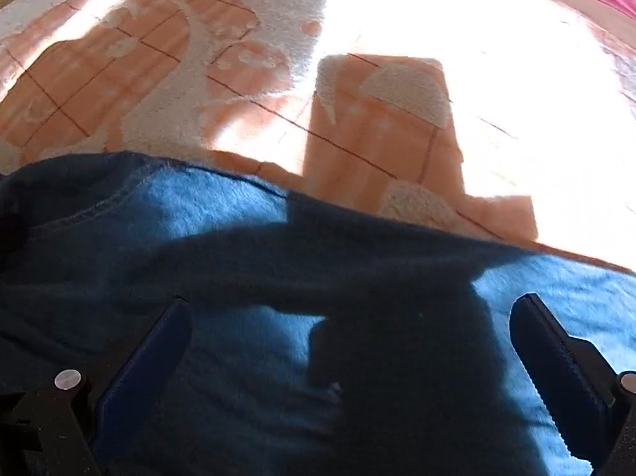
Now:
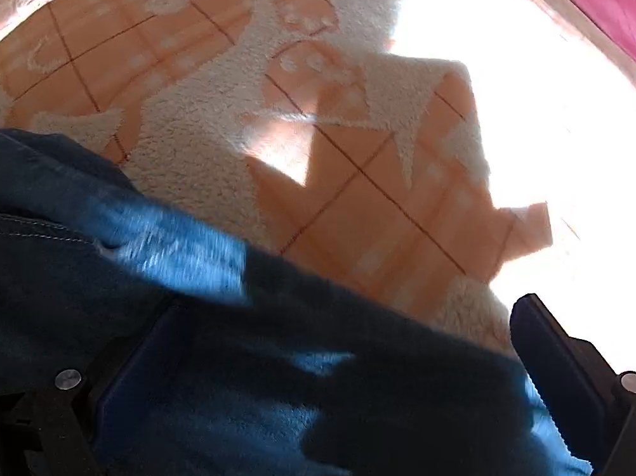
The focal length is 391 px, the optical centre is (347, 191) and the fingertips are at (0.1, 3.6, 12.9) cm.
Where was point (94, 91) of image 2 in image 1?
[81, 123]
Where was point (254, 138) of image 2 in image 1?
[207, 121]
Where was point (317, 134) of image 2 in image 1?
[254, 106]
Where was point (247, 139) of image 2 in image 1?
[202, 123]
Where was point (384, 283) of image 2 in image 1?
[326, 198]
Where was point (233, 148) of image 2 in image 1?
[192, 132]
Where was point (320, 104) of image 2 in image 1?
[253, 85]
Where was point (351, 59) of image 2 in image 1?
[274, 47]
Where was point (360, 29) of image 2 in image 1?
[279, 23]
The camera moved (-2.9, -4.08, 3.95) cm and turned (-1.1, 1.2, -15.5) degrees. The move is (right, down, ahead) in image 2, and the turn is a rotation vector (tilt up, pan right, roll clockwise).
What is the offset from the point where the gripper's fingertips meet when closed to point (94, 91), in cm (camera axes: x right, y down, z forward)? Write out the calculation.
Same point in image 1: (81, 123)
Lens distortion: too large to triangulate
Depth ≈ 15.6 cm
Right of the camera ≈ -12.3 cm
Down from the camera ≈ -4.9 cm
From the fingertips = (right, down, depth) − fingertips = (-12.3, -4.9, 15.6) − (0.1, 3.6, 12.9) = (-12.4, -8.5, 2.7) cm
Would the fingertips close on that exact spot? no
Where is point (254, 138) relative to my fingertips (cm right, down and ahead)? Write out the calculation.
Same point in image 1: (207, 121)
Lens distortion: too large to triangulate
Depth ≈ 16.9 cm
Right of the camera = (x − centre x) × depth / focal length = (254 − 347) × 16.9 / 391 = -4.0 cm
Down from the camera = (y − centre y) × depth / focal length = (138 − 191) × 16.9 / 391 = -2.3 cm
From the fingertips = (right, down, depth) − fingertips = (-4.0, -2.3, 16.9) − (0.1, 3.6, 12.9) = (-4.1, -5.9, 4.0) cm
Would the fingertips close on that exact spot? no
